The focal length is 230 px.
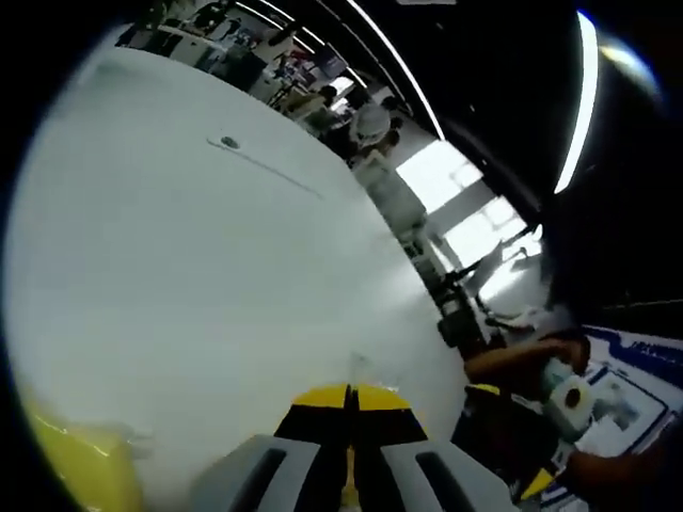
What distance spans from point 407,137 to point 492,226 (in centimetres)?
280.6

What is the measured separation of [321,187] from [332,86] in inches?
86.78

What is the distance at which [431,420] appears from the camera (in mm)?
297

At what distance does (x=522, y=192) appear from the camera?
274.8cm

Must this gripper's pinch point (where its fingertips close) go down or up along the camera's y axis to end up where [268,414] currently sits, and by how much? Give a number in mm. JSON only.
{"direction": "down", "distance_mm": 52}

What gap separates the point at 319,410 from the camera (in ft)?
0.26

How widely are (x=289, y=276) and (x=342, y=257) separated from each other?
146mm

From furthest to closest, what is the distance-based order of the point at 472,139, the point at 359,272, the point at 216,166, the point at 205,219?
1. the point at 472,139
2. the point at 359,272
3. the point at 216,166
4. the point at 205,219

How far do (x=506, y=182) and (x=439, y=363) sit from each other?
13.092ft

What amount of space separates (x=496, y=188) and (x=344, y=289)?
14.741 feet

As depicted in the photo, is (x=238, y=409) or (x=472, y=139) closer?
(x=238, y=409)

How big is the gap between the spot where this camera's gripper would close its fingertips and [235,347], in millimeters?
91

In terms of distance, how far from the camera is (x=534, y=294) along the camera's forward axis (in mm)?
2854

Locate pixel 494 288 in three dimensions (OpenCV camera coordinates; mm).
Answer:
(2368, 208, 3245)

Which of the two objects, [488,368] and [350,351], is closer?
[350,351]

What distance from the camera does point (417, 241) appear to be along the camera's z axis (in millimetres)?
2171

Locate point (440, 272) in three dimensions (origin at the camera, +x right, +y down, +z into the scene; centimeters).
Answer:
(75.2, -3.0, 184.7)

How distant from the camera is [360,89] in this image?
2268 mm

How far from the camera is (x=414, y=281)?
68.0 centimetres

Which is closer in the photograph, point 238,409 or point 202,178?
point 238,409

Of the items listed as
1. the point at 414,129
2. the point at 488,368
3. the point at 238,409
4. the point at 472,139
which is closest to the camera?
the point at 238,409

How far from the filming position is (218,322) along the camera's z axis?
15.0 cm

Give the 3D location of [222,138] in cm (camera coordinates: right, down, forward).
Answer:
(-22.3, -23.7, 28.7)

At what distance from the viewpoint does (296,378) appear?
0.585ft

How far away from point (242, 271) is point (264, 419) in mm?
134

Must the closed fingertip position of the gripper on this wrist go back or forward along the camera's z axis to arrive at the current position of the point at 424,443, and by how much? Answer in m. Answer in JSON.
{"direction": "back", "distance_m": 0.070}

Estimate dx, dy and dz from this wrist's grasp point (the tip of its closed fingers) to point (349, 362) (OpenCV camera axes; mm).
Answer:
(-1, 47, 121)
